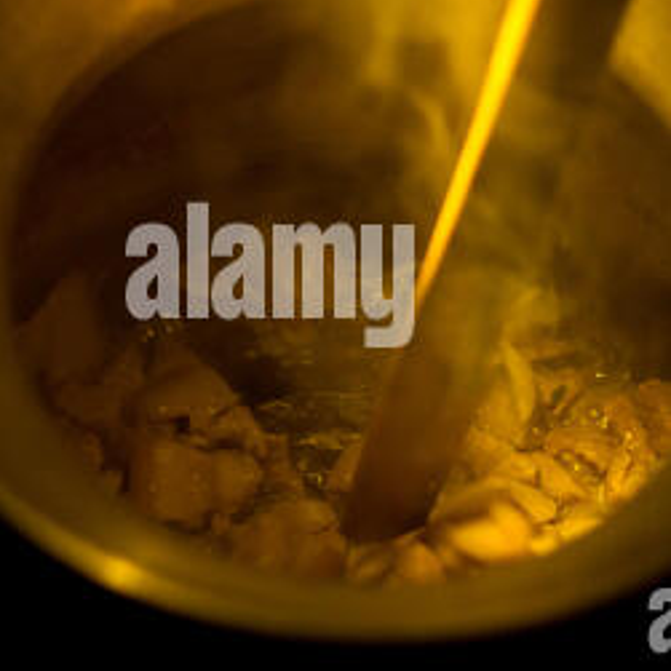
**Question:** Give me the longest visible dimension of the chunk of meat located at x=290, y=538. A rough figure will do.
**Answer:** 5 cm

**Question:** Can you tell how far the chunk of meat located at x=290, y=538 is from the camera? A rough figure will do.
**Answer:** 86 cm

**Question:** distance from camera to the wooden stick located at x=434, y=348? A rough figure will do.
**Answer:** 76 cm

